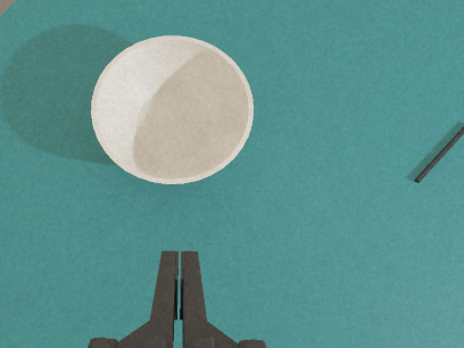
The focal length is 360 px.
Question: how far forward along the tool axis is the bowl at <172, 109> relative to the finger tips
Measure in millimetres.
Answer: Approx. 135 millimetres

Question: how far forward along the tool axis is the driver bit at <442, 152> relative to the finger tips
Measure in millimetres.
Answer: Approx. 116 millimetres

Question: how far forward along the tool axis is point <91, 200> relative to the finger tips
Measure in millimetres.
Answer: Approx. 91 millimetres

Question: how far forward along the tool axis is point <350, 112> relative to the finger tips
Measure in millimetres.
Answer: Approx. 140 millimetres

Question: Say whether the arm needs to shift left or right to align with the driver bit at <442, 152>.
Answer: Right

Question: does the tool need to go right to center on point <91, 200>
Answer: No

